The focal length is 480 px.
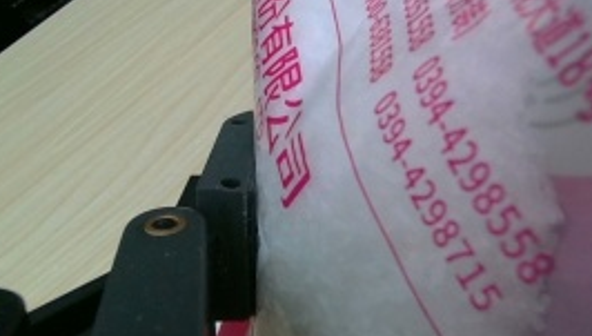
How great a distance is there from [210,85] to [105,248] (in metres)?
0.11

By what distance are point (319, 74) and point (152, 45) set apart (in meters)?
0.30

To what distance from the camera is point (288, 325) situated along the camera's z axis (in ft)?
0.25

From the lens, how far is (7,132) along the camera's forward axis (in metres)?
0.35

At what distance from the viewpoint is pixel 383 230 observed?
6.3 centimetres

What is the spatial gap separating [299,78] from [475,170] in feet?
0.11

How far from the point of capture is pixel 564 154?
4.9 centimetres

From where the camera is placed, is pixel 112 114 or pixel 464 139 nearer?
pixel 464 139

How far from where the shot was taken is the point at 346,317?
6.8cm

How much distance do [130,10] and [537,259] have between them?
0.40 metres

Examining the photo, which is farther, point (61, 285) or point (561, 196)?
point (61, 285)

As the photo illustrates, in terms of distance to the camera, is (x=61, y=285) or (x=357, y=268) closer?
(x=357, y=268)

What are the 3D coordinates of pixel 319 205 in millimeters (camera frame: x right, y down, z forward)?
(3, 5, 70)

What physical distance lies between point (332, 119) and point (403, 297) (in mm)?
27

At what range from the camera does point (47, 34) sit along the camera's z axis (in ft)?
1.36

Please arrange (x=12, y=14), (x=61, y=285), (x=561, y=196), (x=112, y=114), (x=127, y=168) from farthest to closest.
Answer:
(x=12, y=14), (x=112, y=114), (x=127, y=168), (x=61, y=285), (x=561, y=196)

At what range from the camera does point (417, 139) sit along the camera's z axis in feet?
0.20

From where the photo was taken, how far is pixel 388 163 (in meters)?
0.06

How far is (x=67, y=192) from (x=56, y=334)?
0.786 ft

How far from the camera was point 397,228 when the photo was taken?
6.1 centimetres

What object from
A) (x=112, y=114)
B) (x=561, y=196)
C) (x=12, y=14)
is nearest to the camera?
(x=561, y=196)

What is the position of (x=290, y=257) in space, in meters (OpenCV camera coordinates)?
(-0.001, 0.013, 0.074)

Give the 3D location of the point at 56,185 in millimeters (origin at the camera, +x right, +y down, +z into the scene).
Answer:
(-143, 10, 294)
